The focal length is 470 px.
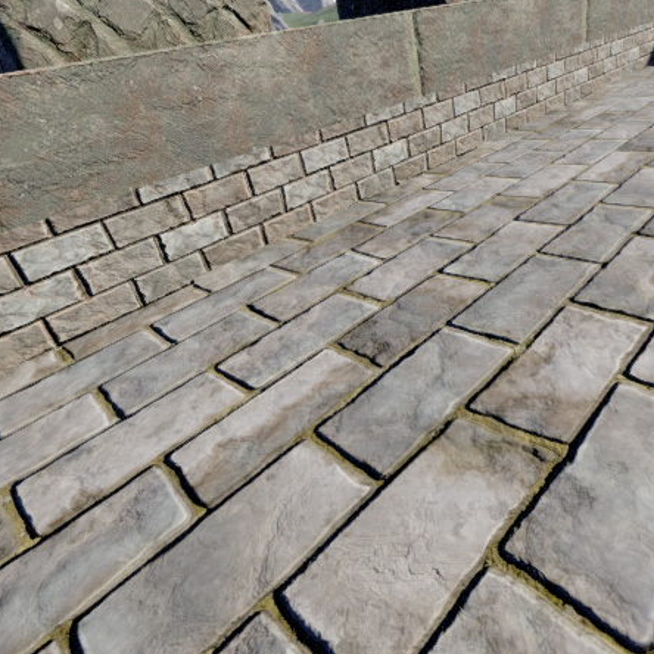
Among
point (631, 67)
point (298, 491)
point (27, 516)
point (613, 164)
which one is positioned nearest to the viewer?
point (298, 491)

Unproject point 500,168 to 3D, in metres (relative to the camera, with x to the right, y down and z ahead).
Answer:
(1.19, -1.09, 3.09)

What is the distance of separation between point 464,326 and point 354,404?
0.49 meters

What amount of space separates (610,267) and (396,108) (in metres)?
1.94

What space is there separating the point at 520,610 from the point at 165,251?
81.9 inches

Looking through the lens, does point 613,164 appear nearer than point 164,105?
No

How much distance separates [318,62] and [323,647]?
2.68 m

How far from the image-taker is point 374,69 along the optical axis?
2850 mm

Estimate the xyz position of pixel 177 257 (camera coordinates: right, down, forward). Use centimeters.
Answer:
(-74, -36, 240)

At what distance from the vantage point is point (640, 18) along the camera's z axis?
5.16m

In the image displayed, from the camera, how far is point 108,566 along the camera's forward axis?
1107 mm

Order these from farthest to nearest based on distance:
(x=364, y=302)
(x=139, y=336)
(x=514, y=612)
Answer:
(x=139, y=336)
(x=364, y=302)
(x=514, y=612)

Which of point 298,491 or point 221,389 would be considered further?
point 221,389

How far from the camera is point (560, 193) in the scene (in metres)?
2.46

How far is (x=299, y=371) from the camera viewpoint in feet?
5.23

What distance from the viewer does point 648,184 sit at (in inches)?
90.7

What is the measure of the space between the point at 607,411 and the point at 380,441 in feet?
1.86

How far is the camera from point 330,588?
3.12ft

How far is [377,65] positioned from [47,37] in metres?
1.77

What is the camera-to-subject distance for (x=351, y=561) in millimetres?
992

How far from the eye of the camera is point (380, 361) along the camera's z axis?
1565 millimetres

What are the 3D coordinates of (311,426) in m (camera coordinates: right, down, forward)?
(-0.04, 0.28, 1.39)

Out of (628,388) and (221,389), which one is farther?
(221,389)
